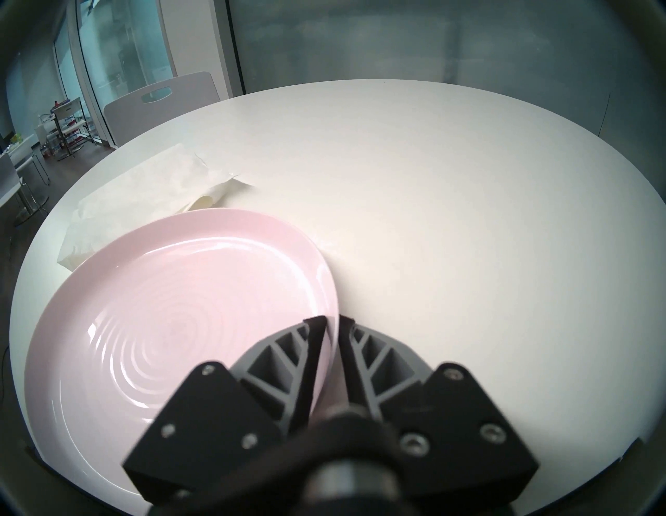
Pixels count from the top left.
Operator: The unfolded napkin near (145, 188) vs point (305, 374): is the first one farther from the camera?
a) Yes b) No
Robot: a
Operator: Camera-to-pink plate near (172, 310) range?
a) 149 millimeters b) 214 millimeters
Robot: a
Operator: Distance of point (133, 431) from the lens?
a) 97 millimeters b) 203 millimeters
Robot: a
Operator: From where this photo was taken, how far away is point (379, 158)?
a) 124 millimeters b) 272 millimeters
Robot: b
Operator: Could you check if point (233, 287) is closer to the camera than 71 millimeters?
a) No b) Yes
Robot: a
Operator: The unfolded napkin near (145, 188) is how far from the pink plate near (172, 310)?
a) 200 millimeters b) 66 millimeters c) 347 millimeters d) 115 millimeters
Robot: a
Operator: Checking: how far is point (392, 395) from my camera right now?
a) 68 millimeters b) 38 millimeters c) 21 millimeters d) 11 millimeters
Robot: a
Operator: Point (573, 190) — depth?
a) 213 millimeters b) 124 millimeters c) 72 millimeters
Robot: a
